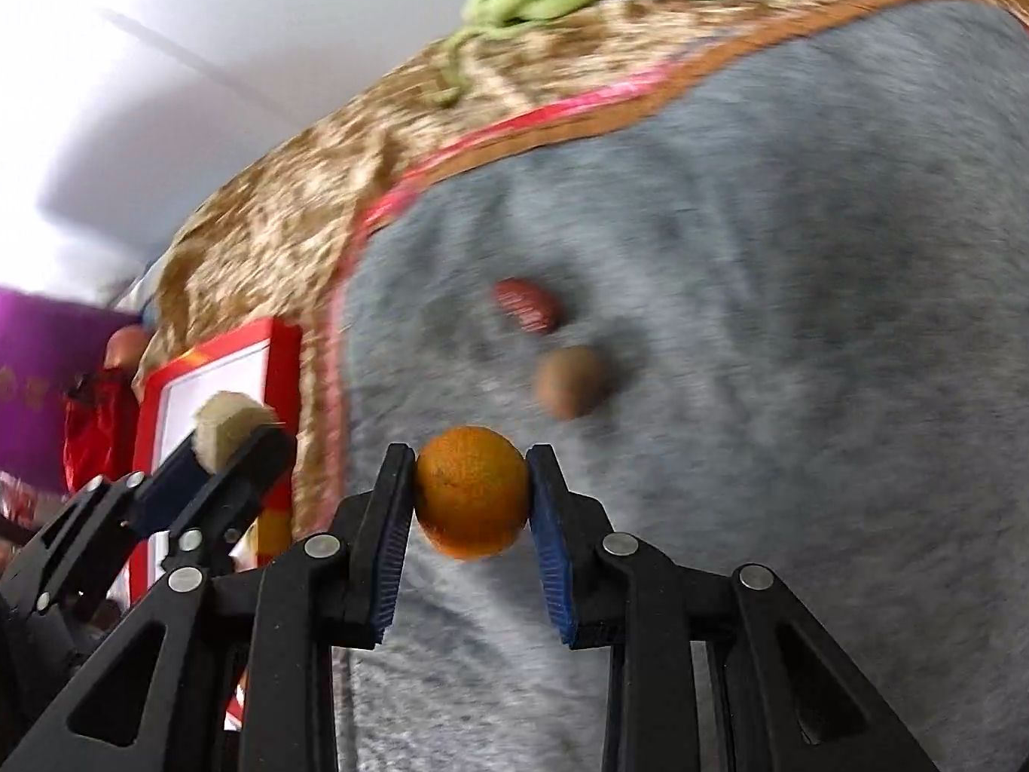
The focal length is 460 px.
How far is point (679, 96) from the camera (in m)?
0.153
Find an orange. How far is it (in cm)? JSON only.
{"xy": [473, 481], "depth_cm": 10.2}
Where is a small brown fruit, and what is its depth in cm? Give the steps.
Position in the image: (569, 383)
Edges: (534, 385), (607, 381)
Span in the image = √((607 - 534)² + (385 - 381)²) = 73 px
Actual span ≈ 2.6 cm
Distance from the camera = focal length × actual span / span in the image = 460 × 2.6 / 73 = 16.4 cm
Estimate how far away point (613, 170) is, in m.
0.163
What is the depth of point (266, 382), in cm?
24.8
